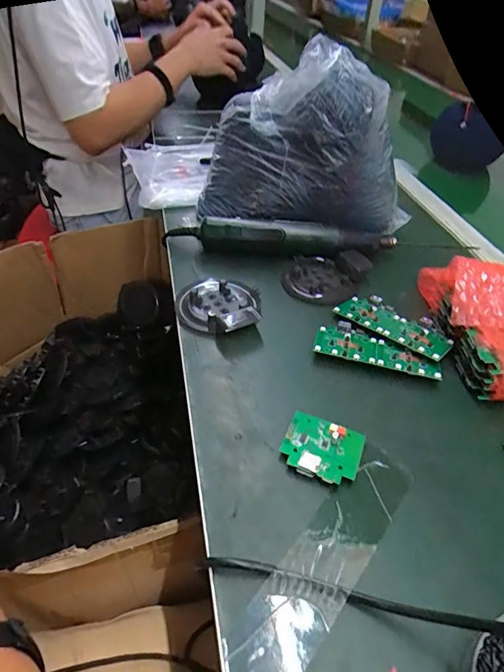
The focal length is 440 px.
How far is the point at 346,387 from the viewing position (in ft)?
1.33

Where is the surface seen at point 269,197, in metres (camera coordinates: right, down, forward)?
(0.022, -0.175, 0.557)

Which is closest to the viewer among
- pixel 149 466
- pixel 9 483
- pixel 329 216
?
pixel 329 216

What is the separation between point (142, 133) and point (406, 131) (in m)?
1.18

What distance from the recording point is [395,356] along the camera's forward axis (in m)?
0.42

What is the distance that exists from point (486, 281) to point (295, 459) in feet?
0.81

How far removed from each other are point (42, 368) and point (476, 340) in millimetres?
726

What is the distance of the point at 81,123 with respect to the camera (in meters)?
0.83

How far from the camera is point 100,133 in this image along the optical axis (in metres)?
0.86

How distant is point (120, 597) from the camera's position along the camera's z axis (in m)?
0.46

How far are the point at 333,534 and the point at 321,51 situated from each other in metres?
0.50

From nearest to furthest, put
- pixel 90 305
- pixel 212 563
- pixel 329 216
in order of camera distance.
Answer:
pixel 212 563, pixel 329 216, pixel 90 305

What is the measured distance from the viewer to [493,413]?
0.38 meters

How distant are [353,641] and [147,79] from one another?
37.09 inches

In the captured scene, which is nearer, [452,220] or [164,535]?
[164,535]

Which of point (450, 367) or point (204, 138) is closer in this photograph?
point (450, 367)

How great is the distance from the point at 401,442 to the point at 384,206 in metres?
0.34

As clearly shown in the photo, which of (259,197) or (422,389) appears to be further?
(259,197)

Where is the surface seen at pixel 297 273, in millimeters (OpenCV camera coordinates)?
(55, -76, 530)

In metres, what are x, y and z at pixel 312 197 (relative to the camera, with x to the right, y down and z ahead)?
(0.076, -0.176, 0.560)

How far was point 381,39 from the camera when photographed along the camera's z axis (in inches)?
69.65

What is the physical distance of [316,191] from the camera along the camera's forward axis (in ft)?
1.82

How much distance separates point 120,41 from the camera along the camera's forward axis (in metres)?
0.98
